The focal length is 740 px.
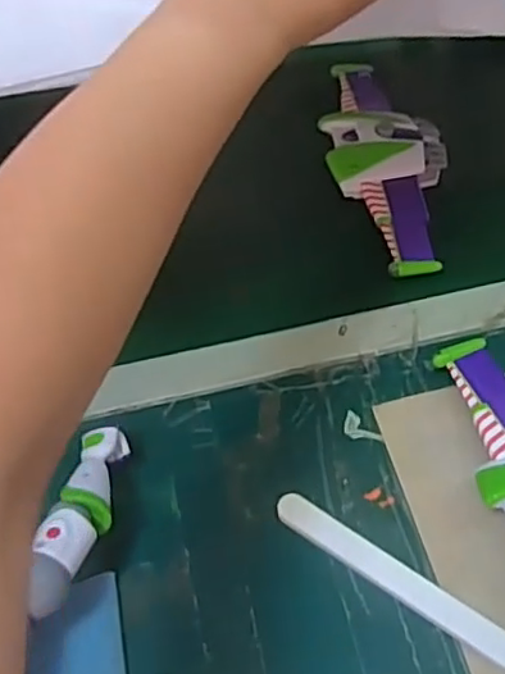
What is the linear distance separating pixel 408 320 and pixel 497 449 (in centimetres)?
13.6

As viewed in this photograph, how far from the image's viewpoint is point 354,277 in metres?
0.641

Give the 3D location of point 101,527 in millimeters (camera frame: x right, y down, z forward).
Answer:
(-87, 113, 444)

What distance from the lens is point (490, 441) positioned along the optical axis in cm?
48.2

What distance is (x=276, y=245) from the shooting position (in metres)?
0.631

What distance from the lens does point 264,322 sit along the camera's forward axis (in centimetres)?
63.0

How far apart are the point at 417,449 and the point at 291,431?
9.0 centimetres

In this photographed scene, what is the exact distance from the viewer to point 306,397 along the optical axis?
540 millimetres

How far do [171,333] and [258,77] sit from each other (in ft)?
1.101

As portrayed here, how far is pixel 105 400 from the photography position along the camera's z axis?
55.3cm

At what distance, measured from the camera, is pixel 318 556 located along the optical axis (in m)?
0.469

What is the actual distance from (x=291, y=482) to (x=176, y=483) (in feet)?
0.258

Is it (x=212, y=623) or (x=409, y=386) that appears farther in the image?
(x=409, y=386)

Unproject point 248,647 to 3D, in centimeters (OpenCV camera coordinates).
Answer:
(-0.2, 18.7, 43.8)

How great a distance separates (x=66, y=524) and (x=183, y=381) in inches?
6.54

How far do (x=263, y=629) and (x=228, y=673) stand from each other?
32 millimetres

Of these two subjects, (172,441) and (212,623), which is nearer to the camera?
(212,623)

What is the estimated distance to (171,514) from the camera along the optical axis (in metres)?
0.495

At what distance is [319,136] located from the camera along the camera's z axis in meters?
0.677

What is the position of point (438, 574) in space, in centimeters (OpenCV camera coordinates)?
(11.8, 15.0, 45.1)

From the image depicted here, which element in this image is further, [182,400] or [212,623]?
[182,400]
